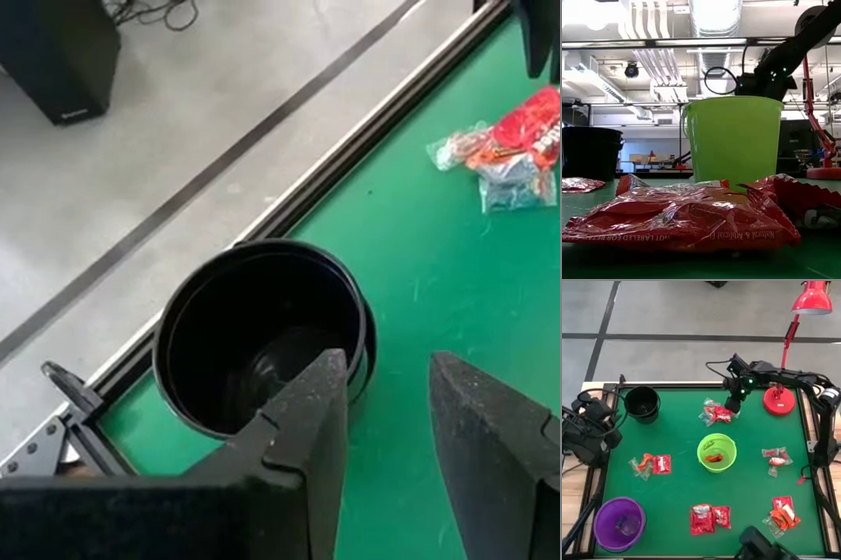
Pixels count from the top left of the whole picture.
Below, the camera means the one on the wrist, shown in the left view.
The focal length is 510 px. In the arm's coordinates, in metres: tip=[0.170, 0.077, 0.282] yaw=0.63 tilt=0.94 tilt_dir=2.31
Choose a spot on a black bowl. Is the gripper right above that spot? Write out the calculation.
Black bowl: at (262, 335)
Going straight down, the gripper lands at: (425, 538)
Offset right in the picture ≈ -0.127 m
Offset up in the picture ≈ 0.161 m
Picture right, in the arm's axes = (cos(yaw), sin(yaw)) = (cos(0.63), sin(0.63)) = (0.808, 0.589)
Picture up, in the arm's axes = (-sin(yaw), cos(yaw)) = (-0.589, 0.808)
Move = offset right · picture right + offset up · picture up = -0.127 · (0.808, 0.589) + 0.161 · (-0.589, 0.808) = (-0.197, 0.055) m
New position = tip + move = (0.170, 0.077) + (-0.197, 0.055) = (-0.027, 0.132) m
Length of the move = √((-0.197)² + 0.055²) = 0.205 m
Lined up (within 0.02 m)? 0.205 ≥ 0.02, so no
